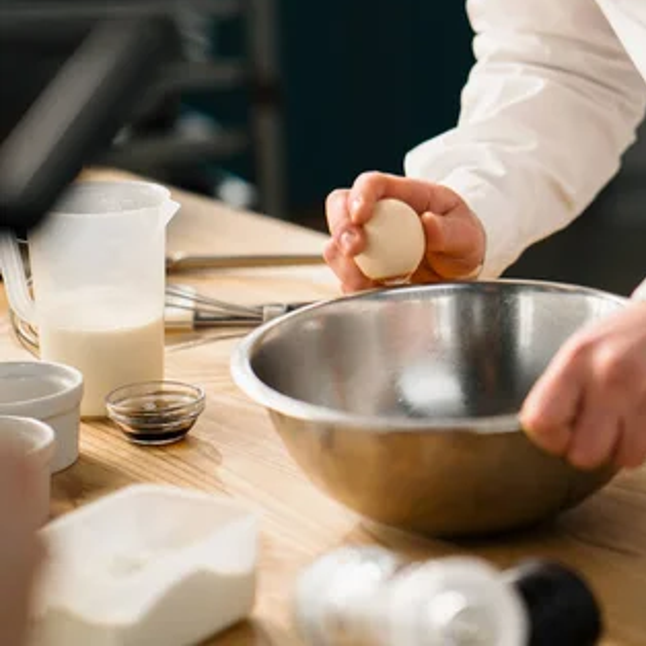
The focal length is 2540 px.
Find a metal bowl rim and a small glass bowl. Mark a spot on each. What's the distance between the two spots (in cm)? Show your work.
Metal bowl rim: at (383, 422), depth: about 142.2 cm
Small glass bowl: at (155, 410), depth: about 166.1 cm
Gap across the image: about 17.2 cm
Depth gap = 166.1 - 142.2 = 23.9 cm
Straight-line distance = sqrt(gap across the image^2 + depth gap^2) = sqrt(17.2^2 + 23.9^2) = 29.4 cm
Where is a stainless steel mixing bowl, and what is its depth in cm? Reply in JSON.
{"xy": [422, 400], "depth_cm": 163.4}
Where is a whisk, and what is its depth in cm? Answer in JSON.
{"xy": [217, 311], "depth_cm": 194.1}
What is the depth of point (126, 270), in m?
1.717
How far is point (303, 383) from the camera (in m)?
1.601
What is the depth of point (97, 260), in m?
1.709
